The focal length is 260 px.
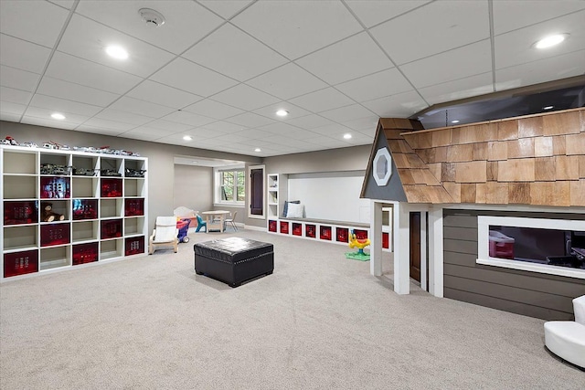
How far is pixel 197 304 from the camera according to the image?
3172 mm

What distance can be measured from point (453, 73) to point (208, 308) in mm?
3645

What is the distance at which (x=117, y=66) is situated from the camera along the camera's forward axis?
240cm

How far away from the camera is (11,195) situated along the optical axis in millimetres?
4352

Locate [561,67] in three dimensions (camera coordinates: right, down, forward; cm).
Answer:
(246, -117, 237)

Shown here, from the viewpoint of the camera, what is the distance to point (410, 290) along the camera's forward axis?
3666 mm

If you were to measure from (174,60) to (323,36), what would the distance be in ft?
4.37

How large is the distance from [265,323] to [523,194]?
3109mm

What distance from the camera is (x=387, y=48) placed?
2098 millimetres

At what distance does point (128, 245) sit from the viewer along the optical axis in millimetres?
5445

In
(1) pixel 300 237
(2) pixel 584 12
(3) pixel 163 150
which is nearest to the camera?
(2) pixel 584 12

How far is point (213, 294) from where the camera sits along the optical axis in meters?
3.48

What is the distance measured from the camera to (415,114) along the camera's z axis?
3.83 metres

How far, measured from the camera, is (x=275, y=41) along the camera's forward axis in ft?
6.54

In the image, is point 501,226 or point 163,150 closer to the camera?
point 501,226

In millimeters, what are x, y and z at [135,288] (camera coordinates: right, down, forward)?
(-2246, 1336, 3711)

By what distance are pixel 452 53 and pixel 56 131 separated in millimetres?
6235

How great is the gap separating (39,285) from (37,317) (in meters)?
1.32

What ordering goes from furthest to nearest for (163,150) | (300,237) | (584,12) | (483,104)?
(300,237)
(163,150)
(483,104)
(584,12)

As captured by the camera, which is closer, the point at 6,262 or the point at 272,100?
the point at 272,100

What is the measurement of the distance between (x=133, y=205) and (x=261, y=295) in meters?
3.84

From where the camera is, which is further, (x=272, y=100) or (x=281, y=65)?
(x=272, y=100)

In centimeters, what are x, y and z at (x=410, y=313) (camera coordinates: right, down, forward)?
(136, 137, 298)
